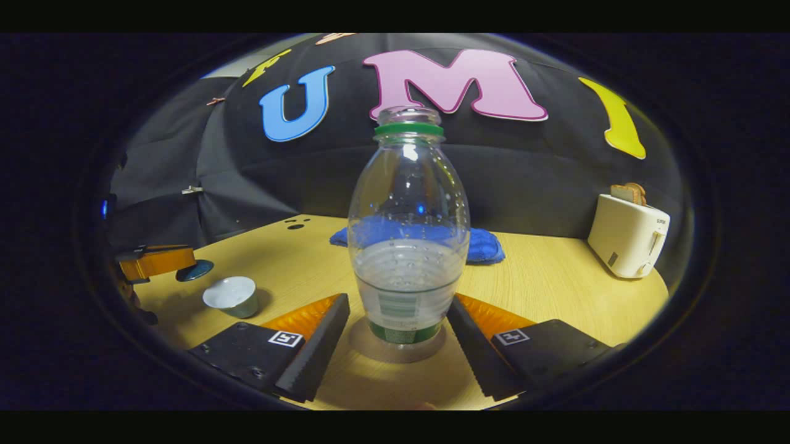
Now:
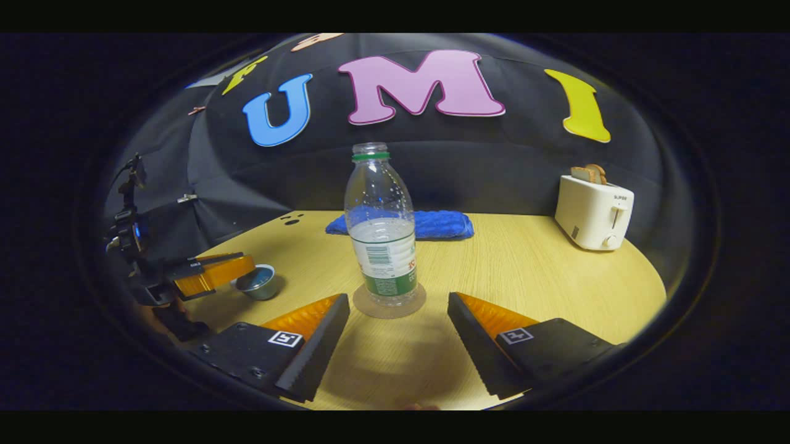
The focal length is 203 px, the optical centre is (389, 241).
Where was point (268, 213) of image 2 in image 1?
[273, 214]
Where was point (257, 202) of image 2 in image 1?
[264, 201]
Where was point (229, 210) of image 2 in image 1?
[234, 207]
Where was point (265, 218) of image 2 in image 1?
[268, 220]
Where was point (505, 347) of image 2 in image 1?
on the gripper
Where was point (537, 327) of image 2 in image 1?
on the gripper
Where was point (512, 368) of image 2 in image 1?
on the gripper
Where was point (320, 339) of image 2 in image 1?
on the gripper
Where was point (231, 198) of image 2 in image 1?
[237, 194]
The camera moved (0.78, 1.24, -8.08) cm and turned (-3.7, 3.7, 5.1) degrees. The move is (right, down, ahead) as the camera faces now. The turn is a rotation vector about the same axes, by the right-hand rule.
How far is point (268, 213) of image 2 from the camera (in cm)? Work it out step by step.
Match in image 1: (273, 214)
Lens distortion: too large to triangulate
Depth by eye ≈ 69.3 cm
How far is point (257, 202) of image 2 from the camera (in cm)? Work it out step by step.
Match in image 1: (264, 201)
Lens distortion: too large to triangulate
Depth by eye ≈ 66.3 cm
